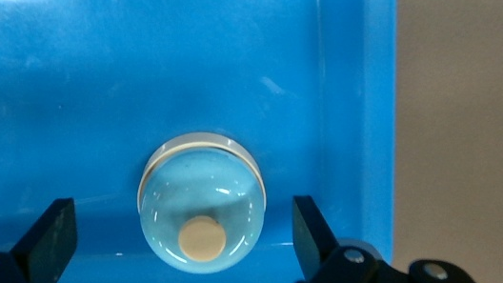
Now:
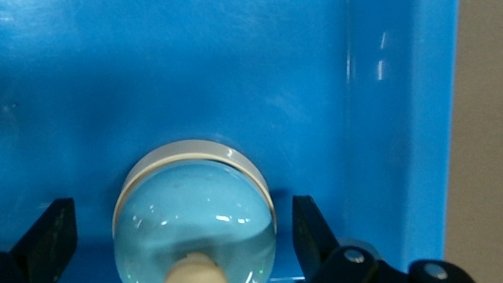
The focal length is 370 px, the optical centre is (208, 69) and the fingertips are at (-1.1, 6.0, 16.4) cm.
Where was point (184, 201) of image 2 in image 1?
[193, 178]
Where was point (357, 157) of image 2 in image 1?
[329, 146]
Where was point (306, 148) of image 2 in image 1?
[289, 138]
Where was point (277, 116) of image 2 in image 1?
[266, 112]
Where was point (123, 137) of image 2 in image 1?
[144, 131]
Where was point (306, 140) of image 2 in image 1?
[289, 131]
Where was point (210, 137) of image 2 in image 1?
[213, 130]
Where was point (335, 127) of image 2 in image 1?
[312, 120]
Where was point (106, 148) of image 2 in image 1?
[130, 139]
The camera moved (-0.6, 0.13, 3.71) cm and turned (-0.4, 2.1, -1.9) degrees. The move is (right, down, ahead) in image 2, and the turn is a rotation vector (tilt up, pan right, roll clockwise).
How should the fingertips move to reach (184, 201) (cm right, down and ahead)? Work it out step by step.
Same point in image 1: (193, 178)
Lens distortion: small
Corrected for the turn = (193, 178) rotated by (0.4, -2.1, 1.9) degrees = (176, 175)
Shift in y = 175 − 201 = -26 px
Pixels from centre = 175 − 69 = 106 px
Depth = (focal length × move down − pixels from centre × move ahead) ÷ shift = (370 × 0.13 − 106 × 3.71) ÷ (-26) = (48.1 − 393.26) ÷ (-26) = -345.16 ÷ (-26) = 13.3 cm
Right of the camera = (x − centre x) × depth ÷ focal length = (184 − 208) × 13.3 ÷ 370 = -0.9 cm
Down from the camera = (y − centre y) × depth ÷ focal length = (201 − 69) × 13.3 ÷ 370 = 4.7 cm
Offset = (right, down, depth) − fingertips = (-0.9, 4.7, 13.3) − (-1.1, 6.0, 16.4) = (0.2, -1.3, -3.1) cm
Would the fingertips close on that exact spot? maybe
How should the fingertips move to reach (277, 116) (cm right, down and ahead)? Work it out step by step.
Same point in image 1: (266, 112)
Lens distortion: small
Corrected for the turn = (266, 112) rotated by (0.4, -2.1, 1.9) degrees = (251, 111)
Shift in x = 251 − 277 = -26 px
Pixels from centre = 251 − 208 = 43 px
Depth = (focal length × move right − pixels from centre × move ahead) ÷ shift = (370 × (-0.6) − 43 × 3.71) ÷ (-26) = (-222 − 159.53) ÷ (-26) = -381.53 ÷ (-26) = 14.7 cm
Right of the camera = (x − centre x) × depth ÷ focal length = (277 − 208) × 14.7 ÷ 370 = 2.7 cm
Down from the camera = (y − centre y) × depth ÷ focal length = (116 − 69) × 14.7 ÷ 370 = 1.9 cm
Offset = (right, down, depth) − fingertips = (2.7, 1.9, 14.7) − (-1.1, 6.0, 16.4) = (3.8, -4.1, -1.7) cm
Would the fingertips close on that exact spot? no
